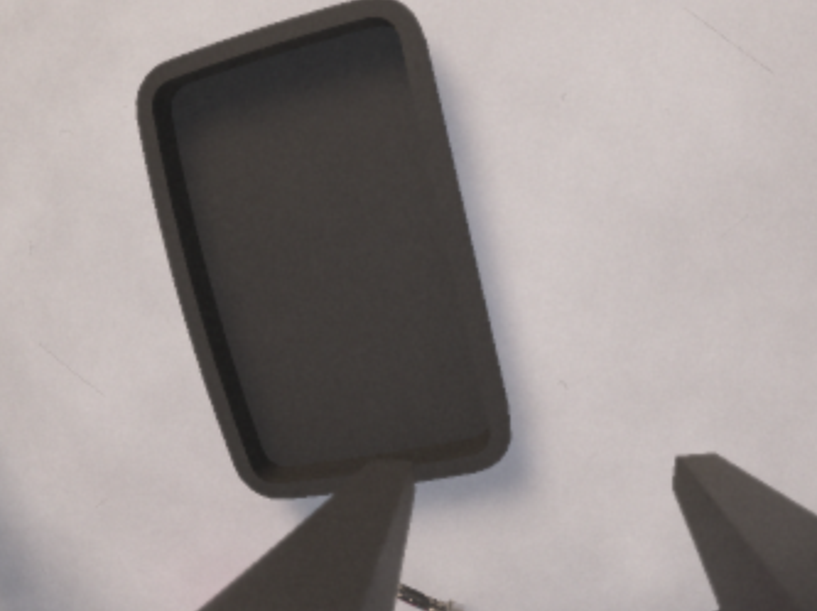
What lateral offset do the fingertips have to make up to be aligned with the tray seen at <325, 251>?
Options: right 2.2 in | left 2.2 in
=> left 2.2 in
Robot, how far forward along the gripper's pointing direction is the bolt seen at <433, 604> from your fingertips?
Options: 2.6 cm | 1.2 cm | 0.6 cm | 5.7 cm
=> 5.7 cm
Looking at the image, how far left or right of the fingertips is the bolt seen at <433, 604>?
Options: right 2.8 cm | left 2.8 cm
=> left 2.8 cm
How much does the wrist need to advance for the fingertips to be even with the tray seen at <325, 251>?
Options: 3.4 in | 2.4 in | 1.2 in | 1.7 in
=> 2.4 in
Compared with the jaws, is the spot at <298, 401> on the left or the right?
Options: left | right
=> left
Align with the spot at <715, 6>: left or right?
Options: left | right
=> right
